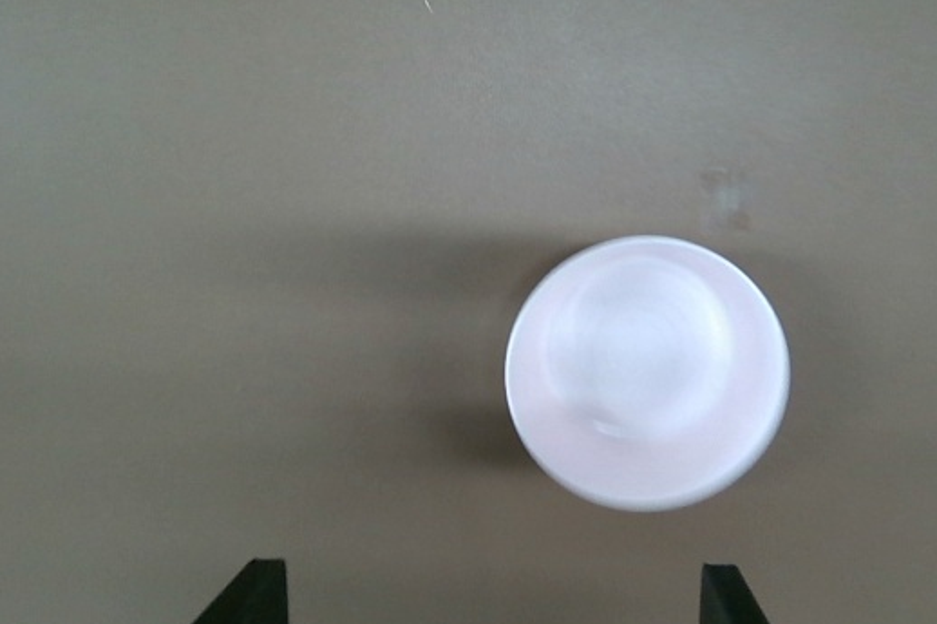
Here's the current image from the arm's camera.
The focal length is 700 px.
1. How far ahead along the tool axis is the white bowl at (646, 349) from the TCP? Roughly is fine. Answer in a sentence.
The along-axis distance from the fingertips to the white bowl at (646, 349) works out to 18 cm.
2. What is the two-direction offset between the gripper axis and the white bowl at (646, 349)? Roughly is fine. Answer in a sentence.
The sideways and vertical offset from the gripper's axis to the white bowl at (646, 349) is 6 cm to the right and 3 cm up.
